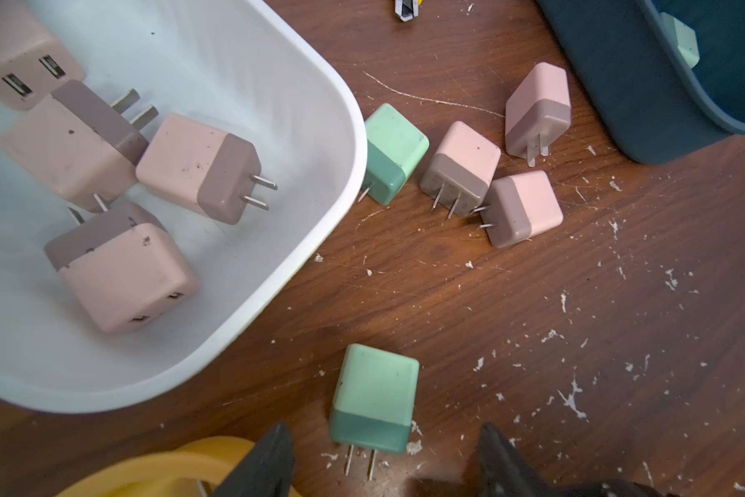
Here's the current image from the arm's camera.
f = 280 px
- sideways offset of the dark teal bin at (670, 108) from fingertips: 21cm right
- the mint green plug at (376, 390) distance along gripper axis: 4cm
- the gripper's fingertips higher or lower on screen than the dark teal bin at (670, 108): Lower
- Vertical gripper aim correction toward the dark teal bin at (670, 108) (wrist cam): Up
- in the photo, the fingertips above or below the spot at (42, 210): Below
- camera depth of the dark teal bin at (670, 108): 21cm
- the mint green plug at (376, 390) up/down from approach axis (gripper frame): 3cm down
